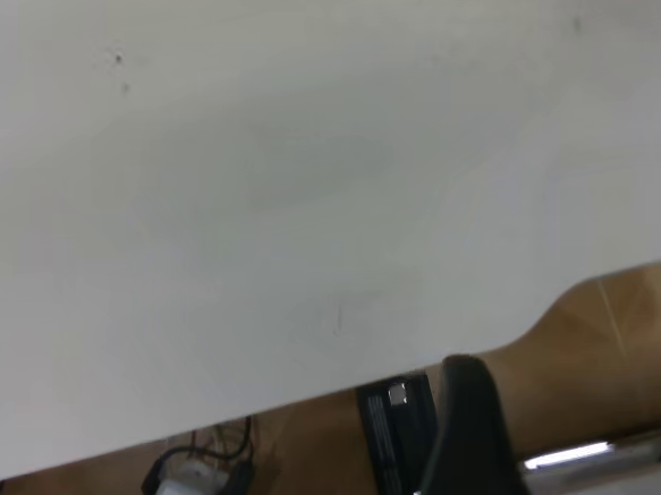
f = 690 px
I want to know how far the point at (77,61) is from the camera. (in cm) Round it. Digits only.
44

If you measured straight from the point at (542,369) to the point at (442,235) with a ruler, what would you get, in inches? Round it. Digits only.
39

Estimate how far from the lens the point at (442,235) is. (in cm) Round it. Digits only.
41

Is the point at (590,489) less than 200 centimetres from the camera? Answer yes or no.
Yes.

